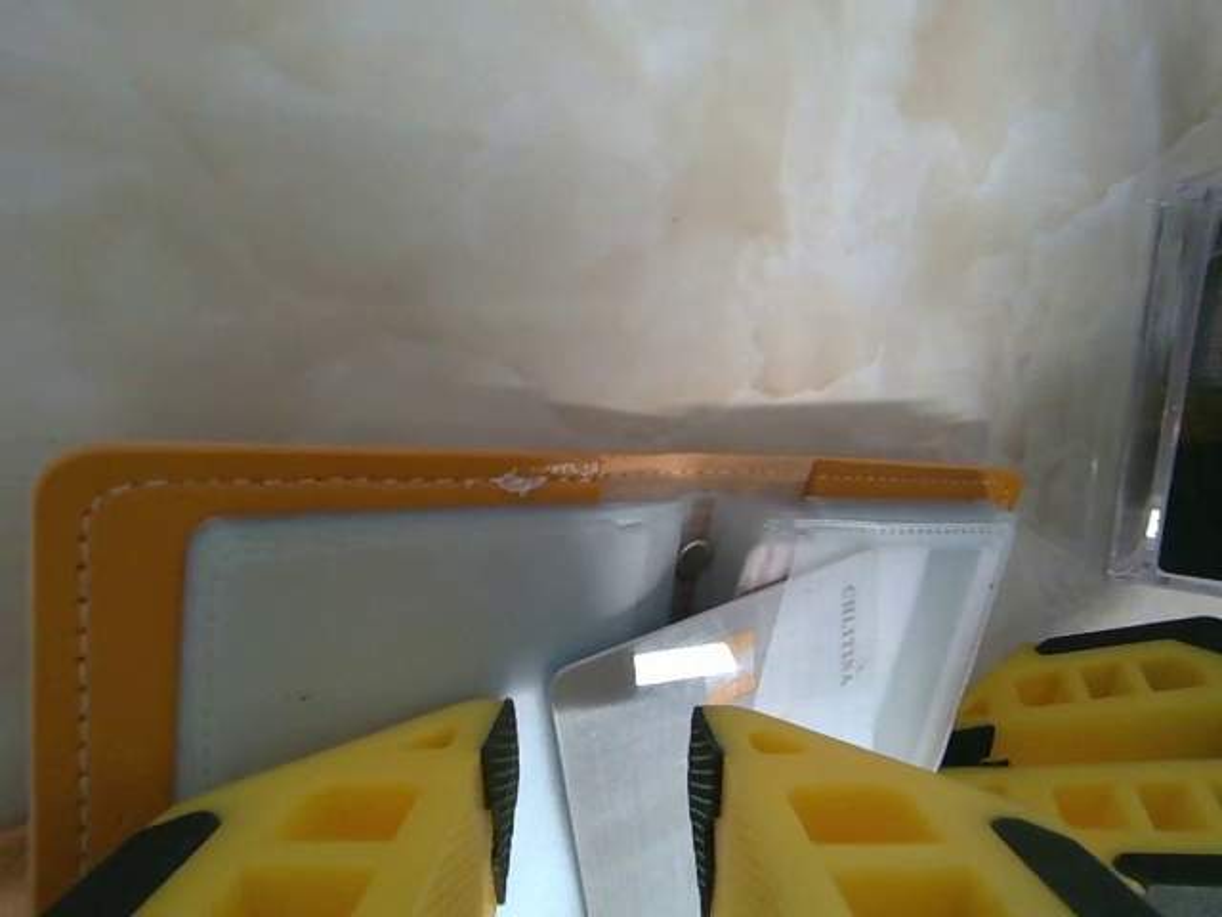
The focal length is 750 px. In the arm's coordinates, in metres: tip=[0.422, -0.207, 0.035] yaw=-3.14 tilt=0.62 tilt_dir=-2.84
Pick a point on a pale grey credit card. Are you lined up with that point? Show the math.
Pale grey credit card: pixel (623, 767)
Where the gripper would land, going straight down: (589, 725)
Gap right in the picture ≈ 0.005 m
Gap up in the picture ≈ -0.009 m
Picture right, in the arm's axes = (cos(yaw), sin(yaw)) = (cos(-3.14), sin(-3.14)) = (-1.000, -0.002)
Picture up, in the arm's axes = (-sin(yaw), cos(yaw)) = (0.002, -1.000)
Move = gap right · picture right + gap up · picture up = 0.005 · (-1.000, -0.002) + (-0.009) · (0.002, -1.000) = (-0.005, 0.009) m
Goal = tip + move = (0.422, -0.207) + (-0.005, 0.009) = (0.417, -0.198) m
Distance to move = √((-0.005)² + 0.009²) = 0.010 m
Lined up (within 0.02 m)? 0.010 < 0.02, so yes
